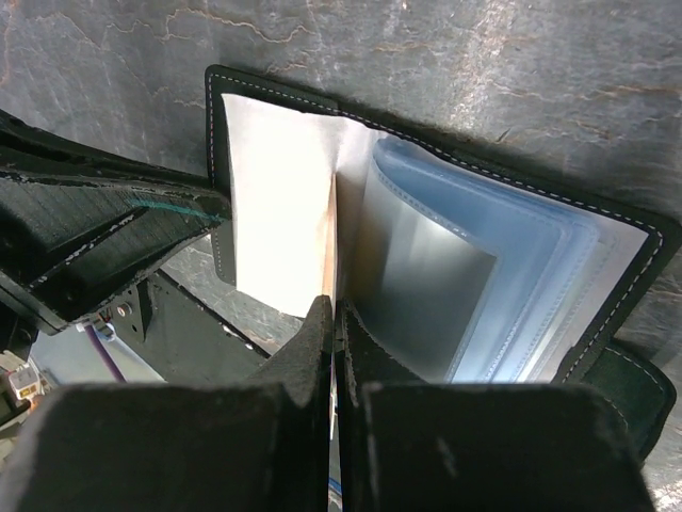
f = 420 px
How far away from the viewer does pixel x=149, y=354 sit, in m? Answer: 0.332 m
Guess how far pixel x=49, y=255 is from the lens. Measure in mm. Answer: 160 mm
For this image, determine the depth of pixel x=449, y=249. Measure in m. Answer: 0.125 m
